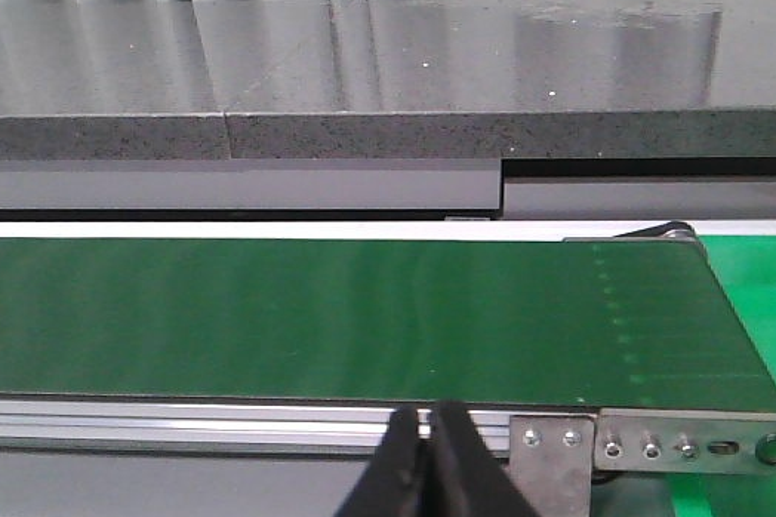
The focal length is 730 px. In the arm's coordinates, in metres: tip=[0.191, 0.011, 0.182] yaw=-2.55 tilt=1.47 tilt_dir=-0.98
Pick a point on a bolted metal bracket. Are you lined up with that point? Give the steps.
Bolted metal bracket: pixel (550, 446)
Where the gripper would land if lowered straight down: below the image
Gap right in the image ≈ 0.045 m
Gap up in the image ≈ 0.139 m
Image right, in the arm's axes = (cos(yaw), sin(yaw)) = (cos(-2.55), sin(-2.55)) = (-0.830, -0.558)
Image up, in the arm's axes = (-sin(yaw), cos(yaw)) = (0.558, -0.830)
Move = gap right * image right + gap up * image up = 0.045 * (-0.830, -0.558) + 0.139 * (0.558, -0.830) = (0.040, -0.140) m
New position = tip + move = (0.191, 0.011) + (0.040, -0.140) = (0.231, -0.129) m
Length of the move = sqrt(0.040^2 + (-0.140)^2) = 0.146 m
Lined up (within 0.02 m)? 0.146 >= 0.02, so no
